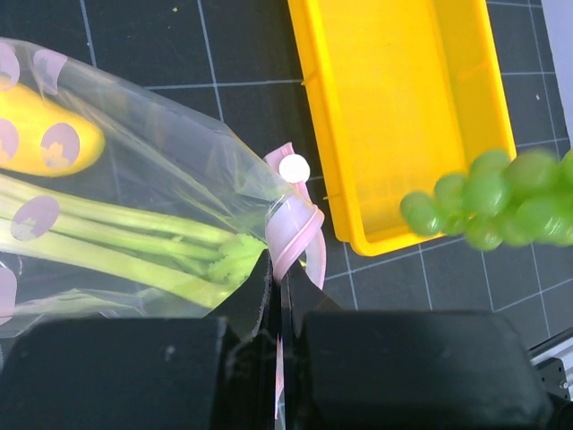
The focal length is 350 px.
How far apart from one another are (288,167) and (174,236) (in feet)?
0.513

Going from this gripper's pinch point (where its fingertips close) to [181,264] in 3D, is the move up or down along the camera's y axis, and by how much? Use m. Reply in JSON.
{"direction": "down", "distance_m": 0.023}

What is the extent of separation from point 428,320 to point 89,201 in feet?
1.035

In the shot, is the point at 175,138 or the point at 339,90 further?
the point at 339,90

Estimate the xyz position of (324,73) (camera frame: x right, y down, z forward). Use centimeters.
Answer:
(3.4, -13.2, 32.2)

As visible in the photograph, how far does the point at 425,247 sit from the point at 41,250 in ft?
1.302

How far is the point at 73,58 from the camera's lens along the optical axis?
29.8cm

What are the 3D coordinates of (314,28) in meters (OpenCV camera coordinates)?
(0.025, -0.174, 0.322)

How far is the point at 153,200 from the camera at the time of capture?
1.009 feet

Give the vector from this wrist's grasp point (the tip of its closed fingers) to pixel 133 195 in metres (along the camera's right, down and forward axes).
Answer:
(-0.130, -0.037, 0.155)

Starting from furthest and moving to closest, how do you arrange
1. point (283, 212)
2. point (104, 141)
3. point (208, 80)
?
point (208, 80)
point (104, 141)
point (283, 212)

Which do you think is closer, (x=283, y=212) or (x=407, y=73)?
(x=283, y=212)

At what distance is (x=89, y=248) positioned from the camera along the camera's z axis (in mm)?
289

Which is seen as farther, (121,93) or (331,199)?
(331,199)

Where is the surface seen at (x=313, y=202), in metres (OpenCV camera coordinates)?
(0.028, -0.016, 0.377)

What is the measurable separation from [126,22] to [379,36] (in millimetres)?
282

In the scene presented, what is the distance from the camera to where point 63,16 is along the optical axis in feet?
0.976

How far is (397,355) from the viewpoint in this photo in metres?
0.032

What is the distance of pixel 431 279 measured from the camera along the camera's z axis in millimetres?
431

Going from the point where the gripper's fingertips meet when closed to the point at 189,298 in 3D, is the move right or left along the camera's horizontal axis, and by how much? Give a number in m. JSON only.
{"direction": "left", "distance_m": 0.081}

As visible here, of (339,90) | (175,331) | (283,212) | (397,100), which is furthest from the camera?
(397,100)

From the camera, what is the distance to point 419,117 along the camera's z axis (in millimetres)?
439

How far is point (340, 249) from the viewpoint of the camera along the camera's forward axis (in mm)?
385

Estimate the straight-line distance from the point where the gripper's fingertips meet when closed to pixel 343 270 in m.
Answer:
0.247

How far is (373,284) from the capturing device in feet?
1.306

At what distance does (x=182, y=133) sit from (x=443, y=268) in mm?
346

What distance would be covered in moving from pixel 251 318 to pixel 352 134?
349 millimetres
